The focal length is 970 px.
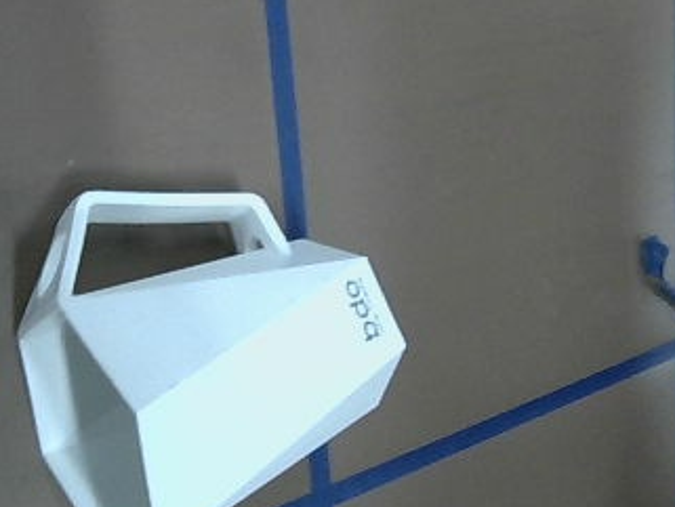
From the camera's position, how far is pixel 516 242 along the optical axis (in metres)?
0.450

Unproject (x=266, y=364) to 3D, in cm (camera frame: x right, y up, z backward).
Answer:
(-2.1, -3.3, -28.9)

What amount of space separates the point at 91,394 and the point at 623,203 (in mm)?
309

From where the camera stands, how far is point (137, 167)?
0.330m

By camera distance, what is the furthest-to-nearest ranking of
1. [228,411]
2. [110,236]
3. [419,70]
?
[419,70] → [110,236] → [228,411]

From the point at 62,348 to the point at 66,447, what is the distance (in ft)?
0.137

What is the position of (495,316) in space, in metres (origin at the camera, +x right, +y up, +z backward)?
(0.071, -0.028, -0.449)

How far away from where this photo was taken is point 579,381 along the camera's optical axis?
492mm

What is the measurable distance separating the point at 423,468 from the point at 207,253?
0.501 ft

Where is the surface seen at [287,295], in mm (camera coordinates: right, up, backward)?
(-16, -13, -305)

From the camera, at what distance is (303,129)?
36.9 centimetres

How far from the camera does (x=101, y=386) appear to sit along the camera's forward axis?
265mm

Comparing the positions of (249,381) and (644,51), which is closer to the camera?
(249,381)

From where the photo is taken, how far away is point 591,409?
1.647 ft

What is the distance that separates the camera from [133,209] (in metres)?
0.313

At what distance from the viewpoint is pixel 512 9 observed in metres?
0.426

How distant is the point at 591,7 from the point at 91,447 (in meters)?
0.307

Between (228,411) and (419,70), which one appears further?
(419,70)

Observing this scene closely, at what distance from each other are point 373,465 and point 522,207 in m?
0.134

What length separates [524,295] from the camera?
0.459 m

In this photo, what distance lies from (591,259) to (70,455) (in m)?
0.282

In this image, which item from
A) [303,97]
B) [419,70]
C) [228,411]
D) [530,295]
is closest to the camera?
[228,411]

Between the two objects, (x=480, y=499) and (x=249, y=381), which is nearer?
(x=249, y=381)
